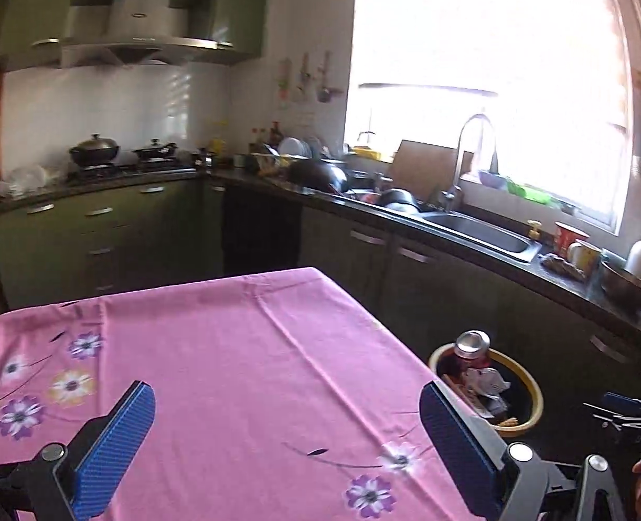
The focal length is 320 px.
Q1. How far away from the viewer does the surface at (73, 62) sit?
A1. ~126.4 cm.

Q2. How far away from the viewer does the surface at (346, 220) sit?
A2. ~107.8 cm.

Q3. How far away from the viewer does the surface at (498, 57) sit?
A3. ~108.0 cm.

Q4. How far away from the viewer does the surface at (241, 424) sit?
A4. ~29.9 cm.

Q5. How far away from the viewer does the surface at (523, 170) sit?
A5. ~115.1 cm.

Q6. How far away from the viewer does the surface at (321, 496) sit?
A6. ~23.1 cm.

